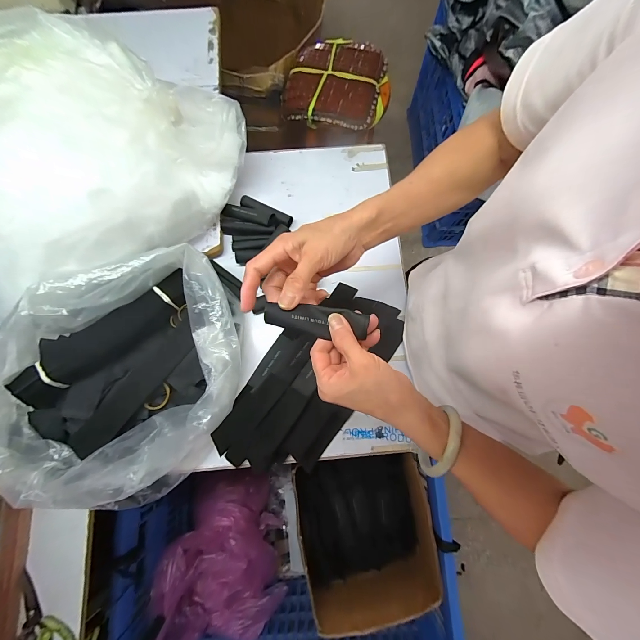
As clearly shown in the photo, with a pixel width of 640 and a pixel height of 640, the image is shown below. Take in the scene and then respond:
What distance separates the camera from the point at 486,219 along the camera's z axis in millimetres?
267

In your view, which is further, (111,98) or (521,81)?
(111,98)

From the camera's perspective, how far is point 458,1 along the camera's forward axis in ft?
2.927

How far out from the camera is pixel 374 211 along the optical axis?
11.31 inches

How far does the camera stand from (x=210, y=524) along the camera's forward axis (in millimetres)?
919

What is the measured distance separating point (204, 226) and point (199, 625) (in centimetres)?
110.7

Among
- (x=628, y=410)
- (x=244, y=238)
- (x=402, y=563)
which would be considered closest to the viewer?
(x=628, y=410)

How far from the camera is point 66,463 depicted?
1.372 ft

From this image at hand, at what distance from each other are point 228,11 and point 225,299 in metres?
1.618

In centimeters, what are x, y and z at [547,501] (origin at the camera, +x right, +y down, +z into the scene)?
(20.7, 16.4, 25.9)

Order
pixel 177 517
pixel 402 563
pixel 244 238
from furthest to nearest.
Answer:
pixel 177 517 → pixel 402 563 → pixel 244 238

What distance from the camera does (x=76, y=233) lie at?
1.283 feet

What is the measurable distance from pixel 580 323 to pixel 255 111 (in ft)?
3.658

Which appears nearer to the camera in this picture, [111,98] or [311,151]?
[111,98]

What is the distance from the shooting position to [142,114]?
399 mm

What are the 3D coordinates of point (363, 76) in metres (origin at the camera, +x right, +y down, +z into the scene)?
(0.127, -0.713, 0.837)

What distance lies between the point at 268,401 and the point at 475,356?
30.9cm

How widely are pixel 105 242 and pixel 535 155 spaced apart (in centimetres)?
51.0

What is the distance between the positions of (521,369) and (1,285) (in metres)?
0.656

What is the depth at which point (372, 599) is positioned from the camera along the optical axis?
727 millimetres

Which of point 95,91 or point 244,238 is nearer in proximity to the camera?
point 95,91

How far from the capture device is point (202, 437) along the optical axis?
0.434 metres

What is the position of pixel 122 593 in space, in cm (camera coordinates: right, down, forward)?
(-47.4, 65.7, 68.6)
